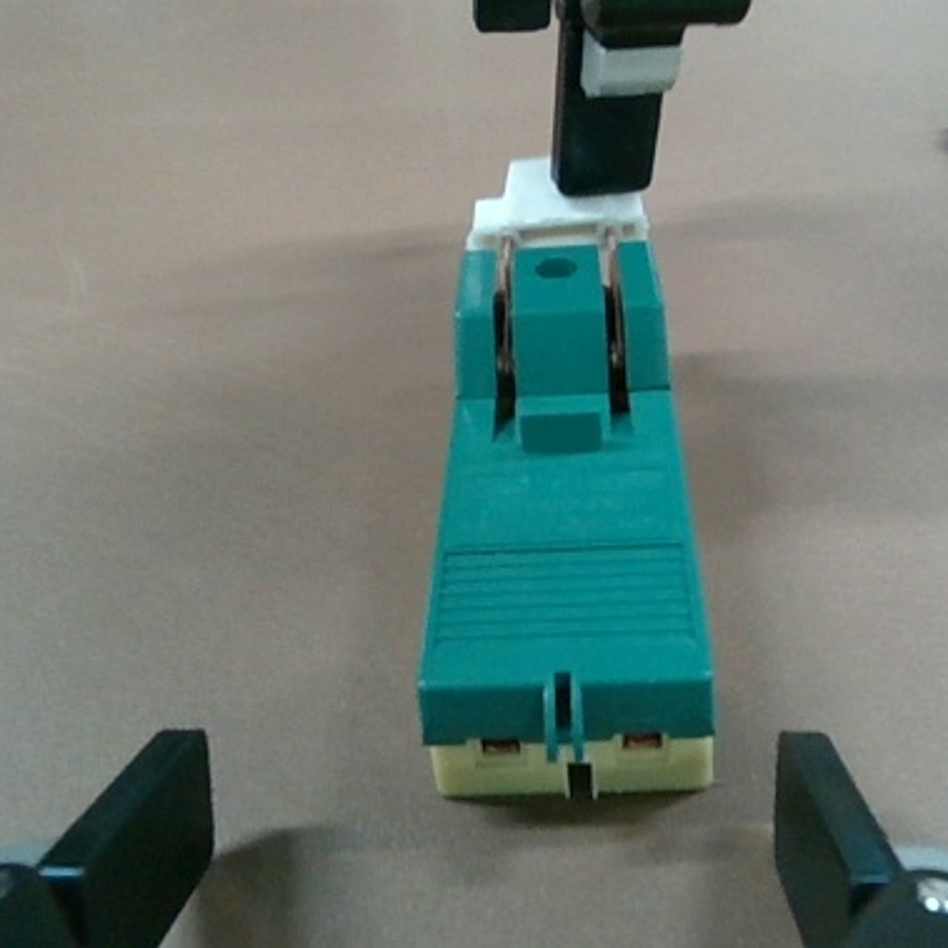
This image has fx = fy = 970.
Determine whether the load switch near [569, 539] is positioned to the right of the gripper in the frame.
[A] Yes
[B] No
A

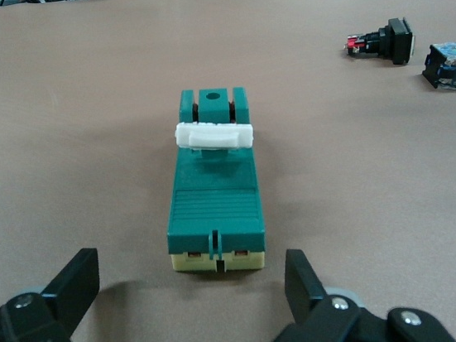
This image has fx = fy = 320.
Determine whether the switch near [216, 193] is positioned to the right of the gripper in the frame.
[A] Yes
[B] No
A

